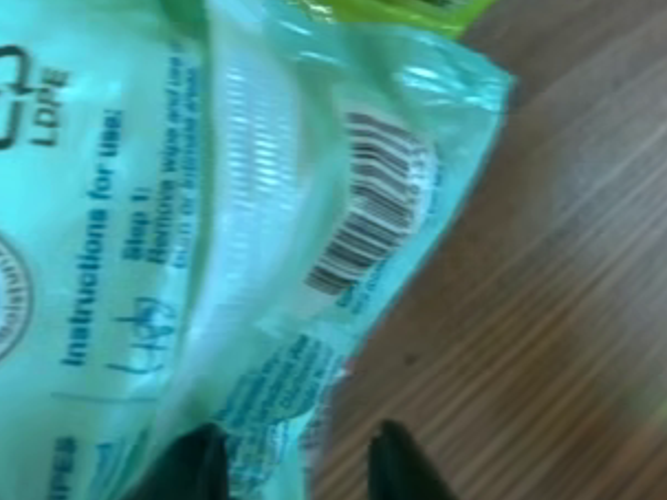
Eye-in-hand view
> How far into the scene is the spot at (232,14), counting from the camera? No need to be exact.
Roughly 8 cm
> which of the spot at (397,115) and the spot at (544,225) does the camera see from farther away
The spot at (544,225)
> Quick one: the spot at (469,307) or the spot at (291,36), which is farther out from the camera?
The spot at (469,307)
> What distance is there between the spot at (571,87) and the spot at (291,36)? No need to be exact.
Roughly 10 cm
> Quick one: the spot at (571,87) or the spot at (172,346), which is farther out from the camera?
The spot at (571,87)
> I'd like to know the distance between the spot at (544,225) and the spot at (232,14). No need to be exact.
Roughly 12 cm
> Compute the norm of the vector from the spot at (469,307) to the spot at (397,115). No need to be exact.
Roughly 9 cm
